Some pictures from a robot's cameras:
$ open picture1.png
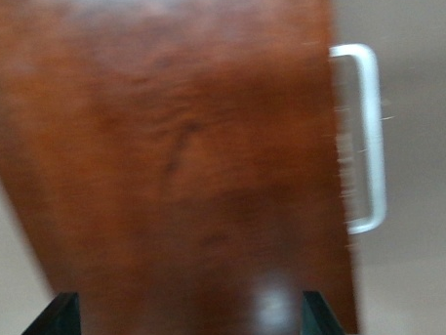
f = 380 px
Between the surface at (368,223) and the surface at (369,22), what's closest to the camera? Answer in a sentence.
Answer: Checking the surface at (368,223) against the surface at (369,22), the one with less depth is the surface at (369,22).
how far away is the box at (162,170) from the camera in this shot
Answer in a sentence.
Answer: The distance between the camera and the box at (162,170) comes out to 26.9 centimetres.
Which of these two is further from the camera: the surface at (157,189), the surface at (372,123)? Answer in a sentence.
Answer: Seen from the camera, of the surface at (157,189) and the surface at (372,123) the further one is the surface at (372,123).
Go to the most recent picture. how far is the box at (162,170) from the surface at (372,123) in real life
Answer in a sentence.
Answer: The surface at (372,123) and the box at (162,170) sit about 30.0 centimetres from each other.
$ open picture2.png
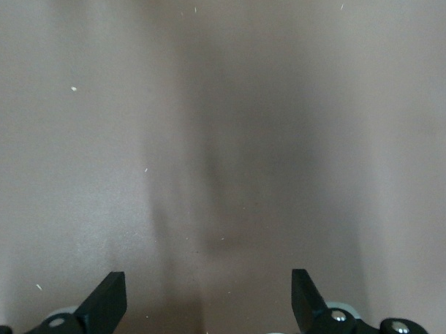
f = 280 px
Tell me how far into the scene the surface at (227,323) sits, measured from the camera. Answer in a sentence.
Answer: From the viewpoint of this photo, the surface at (227,323) is 28.8 centimetres away.
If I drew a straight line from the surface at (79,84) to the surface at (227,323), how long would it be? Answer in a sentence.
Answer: The 3D distance between the surface at (79,84) and the surface at (227,323) comes to 28.2 centimetres.
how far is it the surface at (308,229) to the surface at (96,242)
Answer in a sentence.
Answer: The distance of the surface at (308,229) from the surface at (96,242) is about 21.9 centimetres.
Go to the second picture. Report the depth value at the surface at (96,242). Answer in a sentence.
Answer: The surface at (96,242) has a depth from the camera of 27.2 centimetres.
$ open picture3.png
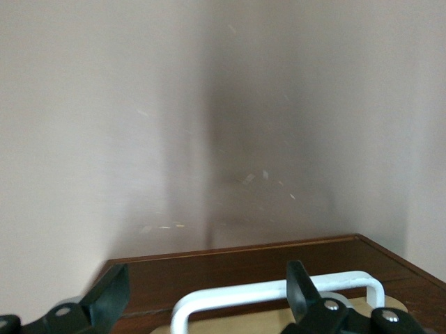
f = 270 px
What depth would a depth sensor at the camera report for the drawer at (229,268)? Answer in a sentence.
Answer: The drawer at (229,268) lies at roughly 30.9 centimetres from the camera.
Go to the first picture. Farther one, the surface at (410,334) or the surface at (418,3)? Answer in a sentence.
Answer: Checking the surface at (410,334) against the surface at (418,3), the farther from the camera turns out to be the surface at (410,334).
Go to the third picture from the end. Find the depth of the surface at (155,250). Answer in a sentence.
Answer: Measured from the camera, the surface at (155,250) is 29.6 centimetres away.
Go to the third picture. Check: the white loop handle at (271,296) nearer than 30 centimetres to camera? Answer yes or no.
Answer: yes
